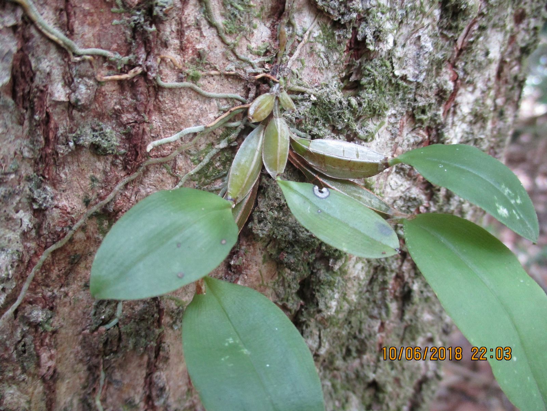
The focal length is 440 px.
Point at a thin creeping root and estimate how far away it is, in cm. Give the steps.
Pixel: (199, 128)
Endpoints: (146, 149), (249, 105)
Size in pixels = √((249 - 146)² + (149 - 105)²) = 112 px
True size ≈ 4.6 cm
Depth = focal length · true size / size in pixels = 440 · 4.6 / 112 = 18.1 cm
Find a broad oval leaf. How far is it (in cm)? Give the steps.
Pixel: (163, 245)
Endpoints: (90, 285), (231, 208)
Size in pixels = √((231 - 90)² + (285 - 208)²) = 161 px
True size ≈ 5.3 cm
Depth = focal length · true size / size in pixels = 440 · 5.3 / 161 = 14.5 cm
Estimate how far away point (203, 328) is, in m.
0.164
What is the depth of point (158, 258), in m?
0.143
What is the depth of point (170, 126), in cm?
17.8
